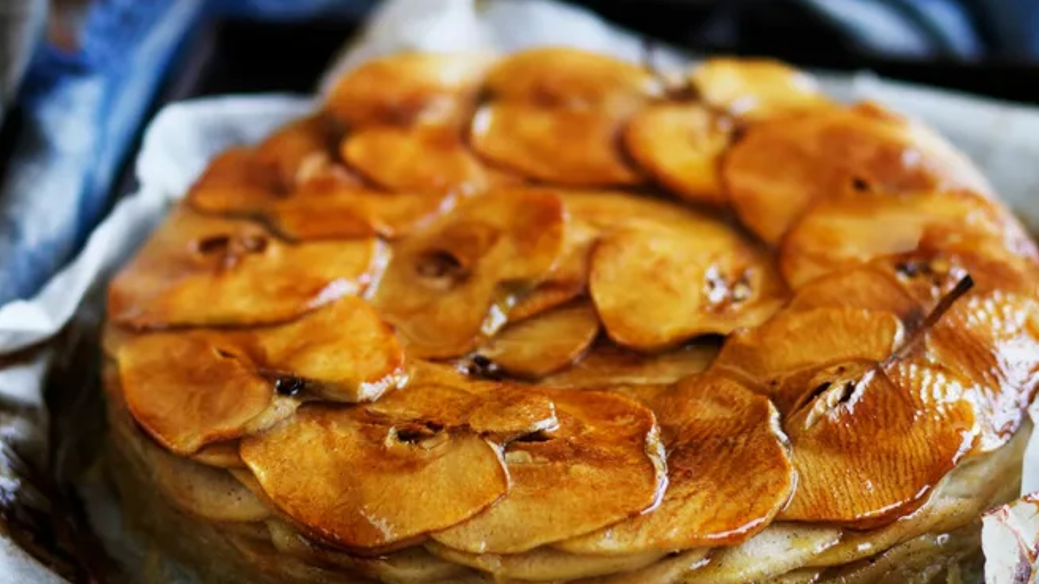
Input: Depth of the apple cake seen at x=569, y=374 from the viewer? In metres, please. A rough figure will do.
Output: roughly 0.59 m
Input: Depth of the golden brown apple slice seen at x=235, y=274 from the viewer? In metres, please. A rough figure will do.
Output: roughly 0.61 m
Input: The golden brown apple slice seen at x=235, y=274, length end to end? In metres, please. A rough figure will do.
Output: roughly 0.06 m
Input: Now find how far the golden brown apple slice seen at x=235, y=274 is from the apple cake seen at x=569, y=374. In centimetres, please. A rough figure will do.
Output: roughly 8 cm
